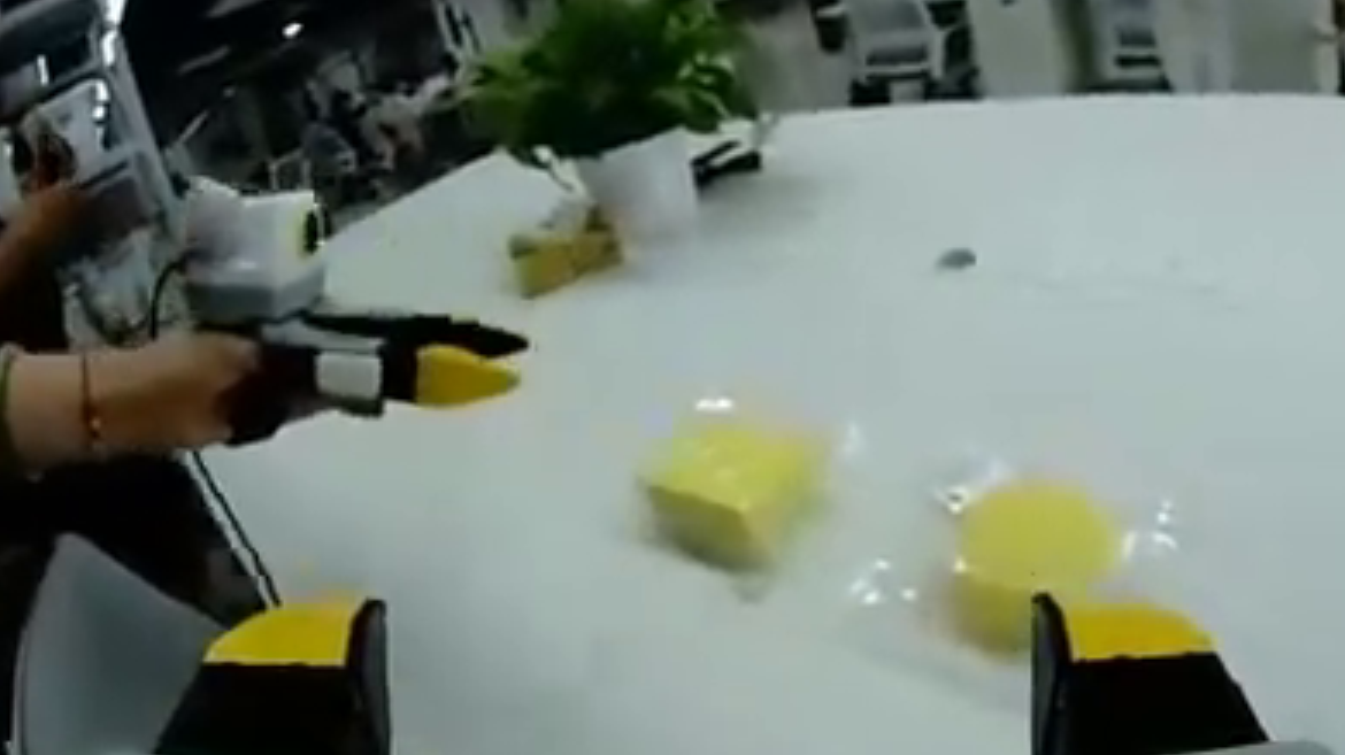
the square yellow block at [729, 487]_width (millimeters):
94
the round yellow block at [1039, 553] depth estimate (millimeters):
288
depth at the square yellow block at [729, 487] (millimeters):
396
